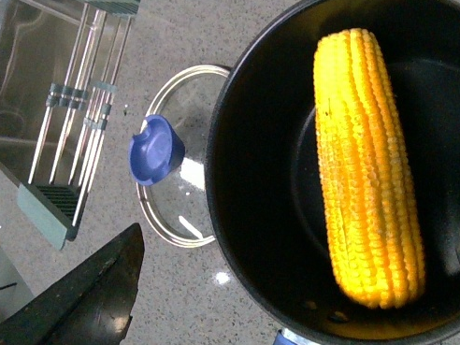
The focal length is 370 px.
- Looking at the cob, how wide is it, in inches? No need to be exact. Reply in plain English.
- The cob has a width of 2 inches.
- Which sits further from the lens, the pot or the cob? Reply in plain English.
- Of the cob and the pot, the camera is farther from the pot.
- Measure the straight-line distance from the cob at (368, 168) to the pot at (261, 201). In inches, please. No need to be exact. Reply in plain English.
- Straight-line distance, the cob to the pot: 3 inches.
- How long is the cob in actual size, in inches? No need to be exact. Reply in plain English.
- The real-world length of the cob comes to approximately 6 inches.
